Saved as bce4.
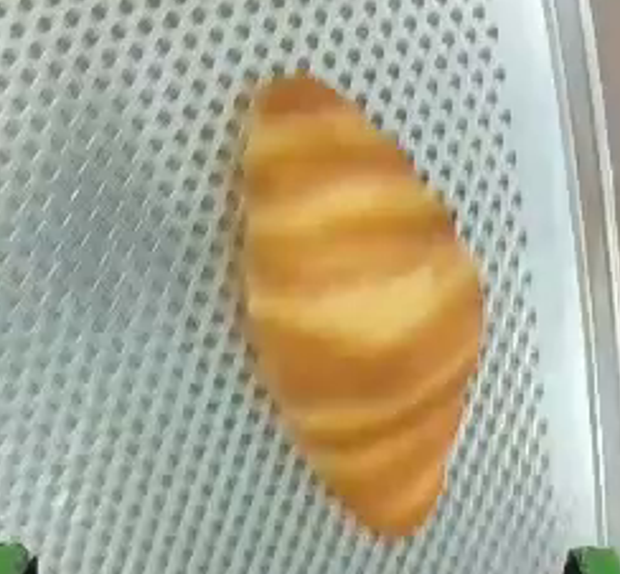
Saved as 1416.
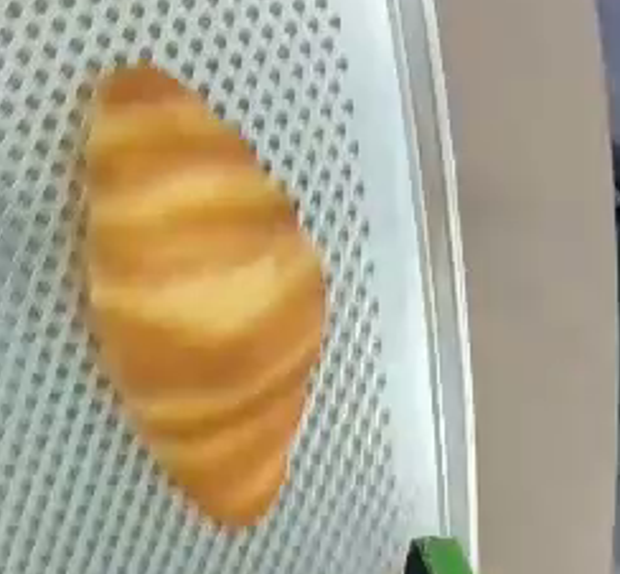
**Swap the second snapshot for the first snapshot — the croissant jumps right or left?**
Right

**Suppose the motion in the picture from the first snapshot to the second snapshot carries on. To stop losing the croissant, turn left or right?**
Left

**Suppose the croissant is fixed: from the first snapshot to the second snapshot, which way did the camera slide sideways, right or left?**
Right

